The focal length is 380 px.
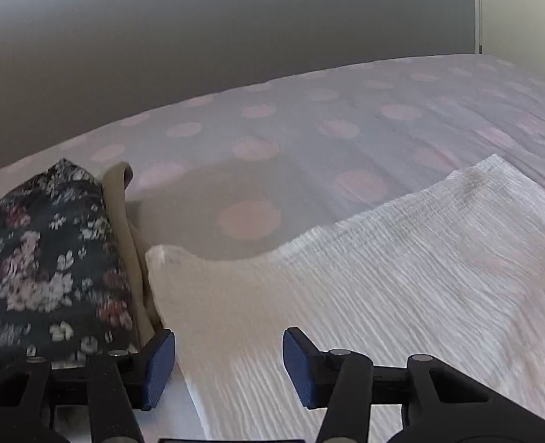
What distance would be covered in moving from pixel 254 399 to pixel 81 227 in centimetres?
21.5

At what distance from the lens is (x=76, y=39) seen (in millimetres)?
1255

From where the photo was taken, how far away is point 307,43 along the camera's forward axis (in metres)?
1.615

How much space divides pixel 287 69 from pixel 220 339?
1.578 m

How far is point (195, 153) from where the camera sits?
0.598m

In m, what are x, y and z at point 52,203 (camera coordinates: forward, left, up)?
(0.329, 0.218, 0.022)

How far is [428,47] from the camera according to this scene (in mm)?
1846

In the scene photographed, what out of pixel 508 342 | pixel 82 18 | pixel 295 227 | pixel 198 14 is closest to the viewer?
pixel 508 342

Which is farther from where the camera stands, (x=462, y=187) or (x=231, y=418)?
(x=462, y=187)

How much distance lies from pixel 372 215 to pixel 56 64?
1469 mm

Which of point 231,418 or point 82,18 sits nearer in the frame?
point 231,418

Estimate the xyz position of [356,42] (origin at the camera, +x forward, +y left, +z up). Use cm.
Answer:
(169.0, -43.3, 88.7)

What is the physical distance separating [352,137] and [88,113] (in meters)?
1.282

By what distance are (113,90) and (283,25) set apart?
2.612 feet

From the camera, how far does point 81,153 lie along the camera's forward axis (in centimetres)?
68.7

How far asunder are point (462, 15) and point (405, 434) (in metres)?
2.460

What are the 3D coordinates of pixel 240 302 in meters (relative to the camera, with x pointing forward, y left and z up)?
(0.321, 0.027, -0.070)

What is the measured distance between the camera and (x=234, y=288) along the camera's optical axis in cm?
33.2

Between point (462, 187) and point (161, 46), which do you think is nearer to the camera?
point (462, 187)

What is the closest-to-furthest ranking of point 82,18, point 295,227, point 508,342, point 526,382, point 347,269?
1. point 526,382
2. point 508,342
3. point 347,269
4. point 295,227
5. point 82,18

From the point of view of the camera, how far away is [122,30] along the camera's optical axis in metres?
1.310

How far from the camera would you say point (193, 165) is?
1.845 feet

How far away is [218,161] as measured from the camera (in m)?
0.562
